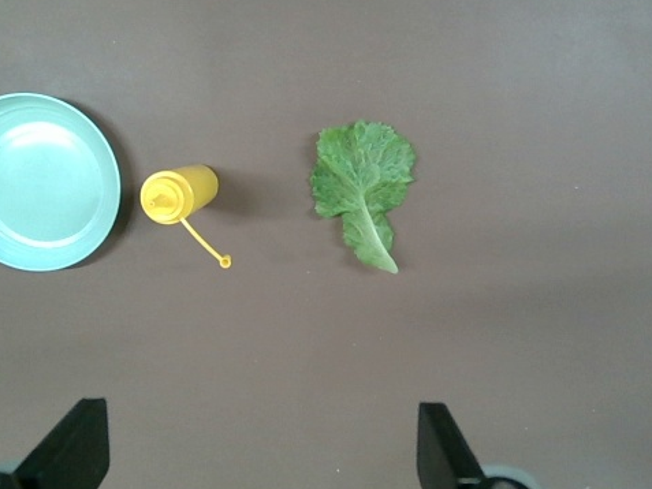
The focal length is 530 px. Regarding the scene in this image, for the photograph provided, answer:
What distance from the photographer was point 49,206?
59.2 cm

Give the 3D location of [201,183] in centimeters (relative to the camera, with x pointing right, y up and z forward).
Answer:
(-12.3, 6.0, 51.5)

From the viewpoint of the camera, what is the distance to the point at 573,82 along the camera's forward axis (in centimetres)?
58.8

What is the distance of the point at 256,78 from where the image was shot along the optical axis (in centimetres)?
57.6

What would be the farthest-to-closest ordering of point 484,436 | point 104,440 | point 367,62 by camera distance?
1. point 484,436
2. point 367,62
3. point 104,440

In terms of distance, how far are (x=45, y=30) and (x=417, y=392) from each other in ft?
1.976

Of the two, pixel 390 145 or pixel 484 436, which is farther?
pixel 484 436

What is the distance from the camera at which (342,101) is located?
585 millimetres

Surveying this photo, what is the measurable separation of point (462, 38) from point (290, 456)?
0.540m

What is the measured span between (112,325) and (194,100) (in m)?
0.288

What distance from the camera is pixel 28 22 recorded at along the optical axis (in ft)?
1.818

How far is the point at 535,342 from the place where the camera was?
0.652 meters

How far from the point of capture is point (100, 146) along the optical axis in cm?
57.0

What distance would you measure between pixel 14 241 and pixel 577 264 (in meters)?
0.658

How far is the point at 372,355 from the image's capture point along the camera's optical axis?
2.135 ft

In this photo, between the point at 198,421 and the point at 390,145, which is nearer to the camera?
the point at 390,145

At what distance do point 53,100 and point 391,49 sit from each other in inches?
14.54

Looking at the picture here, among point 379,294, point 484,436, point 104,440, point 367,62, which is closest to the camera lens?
point 104,440

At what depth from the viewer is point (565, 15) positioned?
0.572 metres

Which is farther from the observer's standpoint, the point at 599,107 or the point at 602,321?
the point at 602,321

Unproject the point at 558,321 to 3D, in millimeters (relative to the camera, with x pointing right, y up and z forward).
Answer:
(277, -92, 647)

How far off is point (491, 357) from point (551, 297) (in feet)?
0.332

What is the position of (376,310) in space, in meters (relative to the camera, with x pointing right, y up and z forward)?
(0.060, -0.079, 0.639)
